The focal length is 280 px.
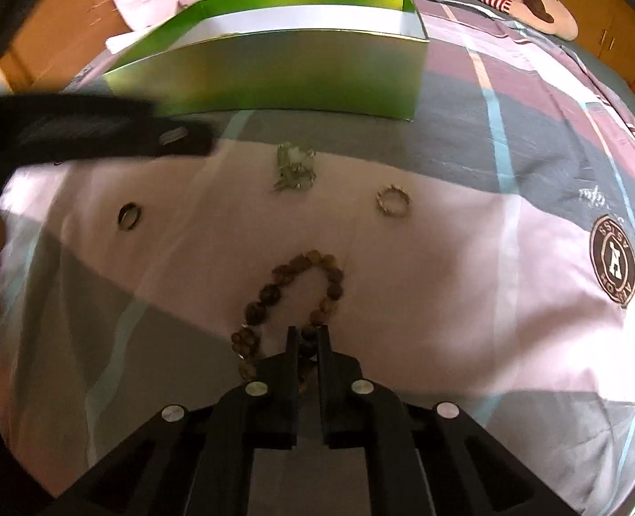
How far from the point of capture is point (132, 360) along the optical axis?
0.424 ft

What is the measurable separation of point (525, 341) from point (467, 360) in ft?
0.137

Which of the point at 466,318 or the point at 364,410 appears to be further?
the point at 466,318

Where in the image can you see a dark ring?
(128,215)

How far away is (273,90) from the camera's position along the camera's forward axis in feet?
0.596

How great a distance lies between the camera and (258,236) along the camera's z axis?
15.6 centimetres

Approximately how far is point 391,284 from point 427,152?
103 millimetres

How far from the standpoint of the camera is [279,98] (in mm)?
189

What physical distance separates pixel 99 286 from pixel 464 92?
0.353 m

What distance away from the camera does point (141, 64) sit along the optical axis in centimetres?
15.2

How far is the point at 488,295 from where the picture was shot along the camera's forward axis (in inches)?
5.22

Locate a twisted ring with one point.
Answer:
(392, 200)

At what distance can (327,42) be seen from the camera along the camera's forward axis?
0.137 metres

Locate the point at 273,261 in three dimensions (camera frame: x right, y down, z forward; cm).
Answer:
(-2.4, 0.2, 14.9)

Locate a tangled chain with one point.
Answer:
[293,168]

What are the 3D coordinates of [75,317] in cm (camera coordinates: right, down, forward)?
(-17.6, 4.2, 14.0)

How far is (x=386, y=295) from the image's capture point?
0.137m

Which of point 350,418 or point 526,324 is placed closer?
point 350,418

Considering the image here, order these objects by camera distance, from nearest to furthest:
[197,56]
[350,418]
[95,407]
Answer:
[350,418] < [95,407] < [197,56]

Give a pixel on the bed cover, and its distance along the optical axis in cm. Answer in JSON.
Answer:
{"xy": [470, 286], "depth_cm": 13.5}

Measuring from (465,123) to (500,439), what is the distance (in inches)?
8.95
